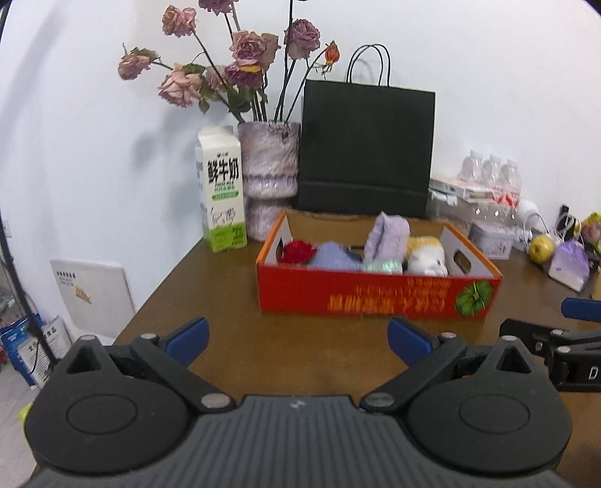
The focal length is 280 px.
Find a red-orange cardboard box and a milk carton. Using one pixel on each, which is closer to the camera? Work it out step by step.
Red-orange cardboard box: pixel (376, 297), depth: about 32.9 cm
Milk carton: pixel (222, 192), depth: about 48.8 cm
Depths: 32.9 < 48.8
Answer: red-orange cardboard box
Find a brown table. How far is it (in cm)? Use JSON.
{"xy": [308, 353], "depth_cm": 29.2}
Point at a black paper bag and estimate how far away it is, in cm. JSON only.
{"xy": [366, 150], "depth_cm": 49.3}
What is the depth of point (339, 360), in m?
0.28
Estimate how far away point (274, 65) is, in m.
0.52
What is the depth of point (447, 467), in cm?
3.6
